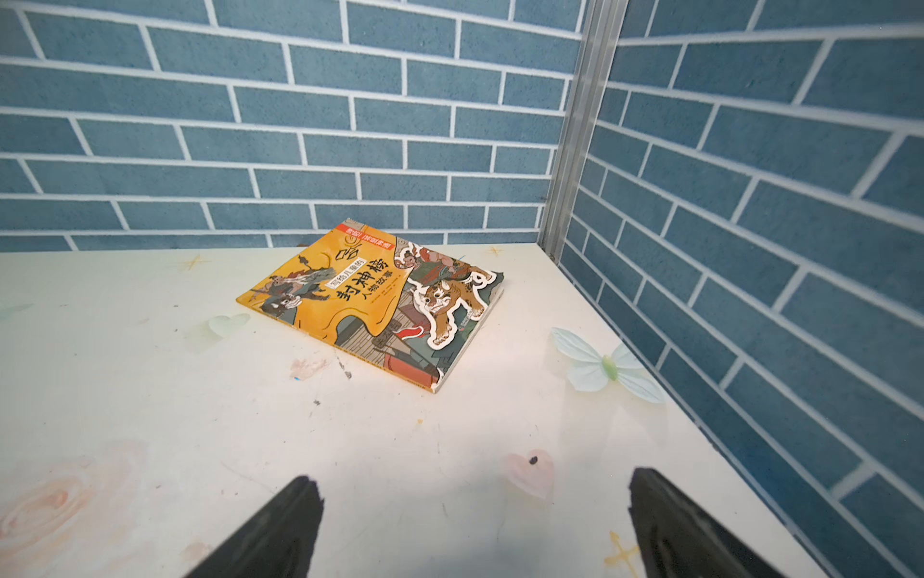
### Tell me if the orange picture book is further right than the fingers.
Nope

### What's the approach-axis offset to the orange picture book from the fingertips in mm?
~256 millimeters

